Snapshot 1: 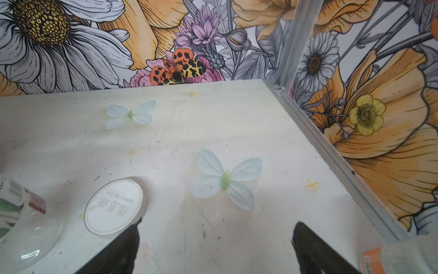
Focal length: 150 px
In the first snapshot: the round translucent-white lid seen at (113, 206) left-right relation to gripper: Left.
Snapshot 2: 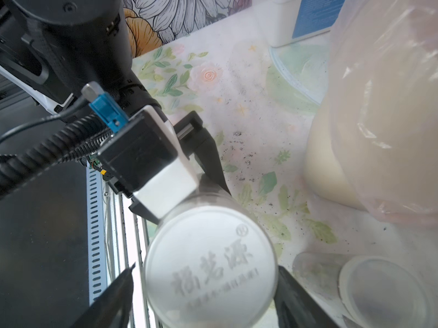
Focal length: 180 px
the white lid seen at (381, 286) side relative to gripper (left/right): Right.
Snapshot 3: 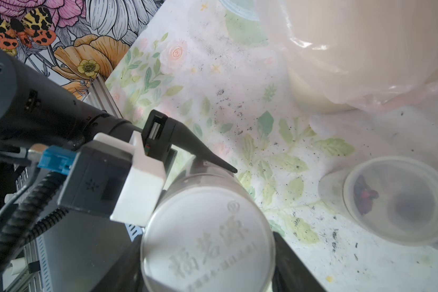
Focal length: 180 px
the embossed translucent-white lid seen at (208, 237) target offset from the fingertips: 0.1 cm right, 1.3 cm up and 0.8 cm back.
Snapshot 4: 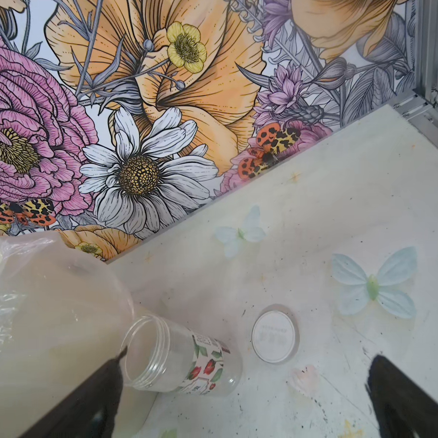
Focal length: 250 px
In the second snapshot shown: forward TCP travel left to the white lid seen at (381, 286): 3.0 cm.
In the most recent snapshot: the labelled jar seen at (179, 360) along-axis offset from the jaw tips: 10.3 cm.
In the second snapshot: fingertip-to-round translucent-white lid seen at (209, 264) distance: 1.9 cm.
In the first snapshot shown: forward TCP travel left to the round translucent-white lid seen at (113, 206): 7.2 cm.
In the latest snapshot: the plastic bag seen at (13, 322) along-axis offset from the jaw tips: 9.2 cm.
